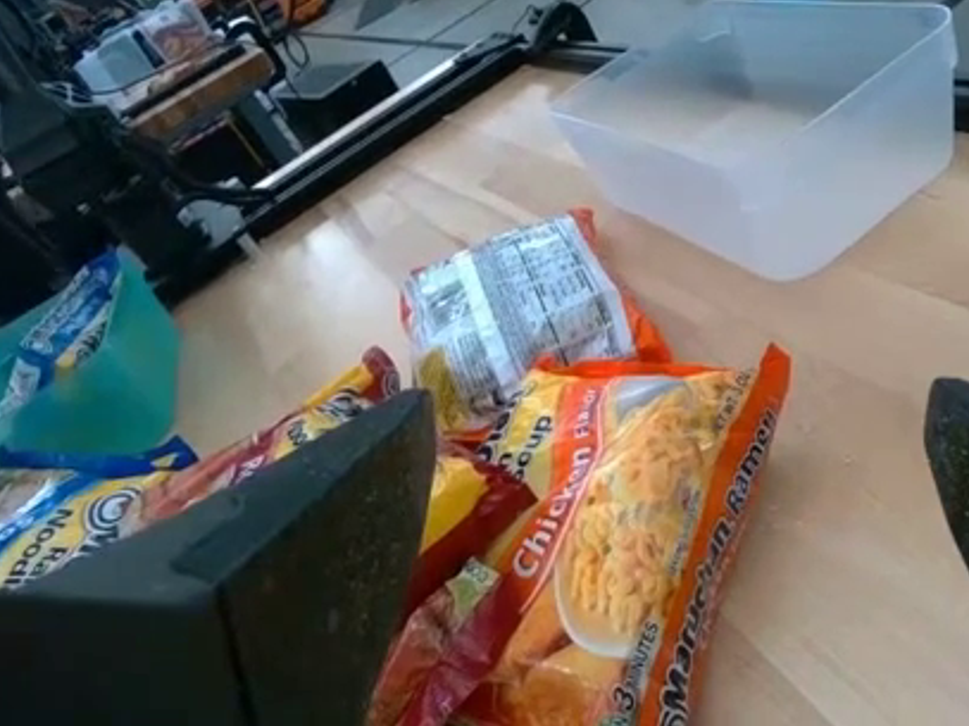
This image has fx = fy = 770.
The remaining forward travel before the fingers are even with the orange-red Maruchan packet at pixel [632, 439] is 4.4 inches.
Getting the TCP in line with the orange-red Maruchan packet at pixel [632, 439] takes 0.1 inches to the left and 2.7 inches down.
